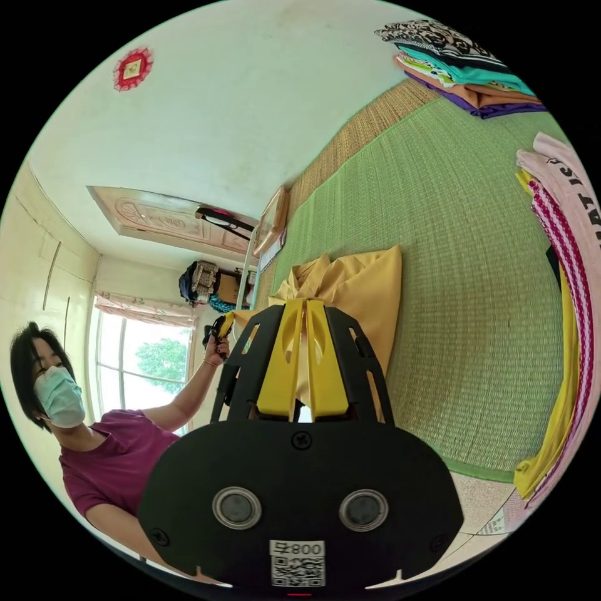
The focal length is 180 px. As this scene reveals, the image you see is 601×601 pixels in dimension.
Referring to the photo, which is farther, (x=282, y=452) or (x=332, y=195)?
(x=332, y=195)

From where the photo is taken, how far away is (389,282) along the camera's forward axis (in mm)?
322

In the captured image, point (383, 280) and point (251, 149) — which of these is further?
point (251, 149)

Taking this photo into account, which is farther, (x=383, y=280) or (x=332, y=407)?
(x=383, y=280)

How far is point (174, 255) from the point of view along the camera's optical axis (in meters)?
2.367

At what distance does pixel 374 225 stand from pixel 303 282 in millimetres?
340

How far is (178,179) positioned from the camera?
0.944 metres

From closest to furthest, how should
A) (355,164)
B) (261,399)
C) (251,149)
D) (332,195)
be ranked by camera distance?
(261,399)
(355,164)
(332,195)
(251,149)

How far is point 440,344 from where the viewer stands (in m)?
0.228

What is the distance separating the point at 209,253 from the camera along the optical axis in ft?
7.515

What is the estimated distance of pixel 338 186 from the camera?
22.61 inches

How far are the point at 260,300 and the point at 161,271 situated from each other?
3.145 m

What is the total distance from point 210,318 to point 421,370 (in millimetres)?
3697

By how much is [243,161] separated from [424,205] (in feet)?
3.576

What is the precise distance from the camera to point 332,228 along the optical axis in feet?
1.891

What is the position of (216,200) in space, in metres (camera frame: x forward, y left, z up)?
(1.228, 0.736, 0.864)

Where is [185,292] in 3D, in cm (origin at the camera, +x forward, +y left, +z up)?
(235.0, 181.5, 15.5)

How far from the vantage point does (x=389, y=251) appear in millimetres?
329

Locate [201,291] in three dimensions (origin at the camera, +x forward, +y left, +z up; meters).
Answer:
(2.428, 1.568, 0.173)

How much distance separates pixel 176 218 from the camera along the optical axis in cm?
150.3

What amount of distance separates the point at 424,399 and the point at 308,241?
0.672 metres

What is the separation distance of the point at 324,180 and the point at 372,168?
31.4 cm

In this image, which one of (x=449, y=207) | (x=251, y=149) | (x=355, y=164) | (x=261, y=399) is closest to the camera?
(x=261, y=399)
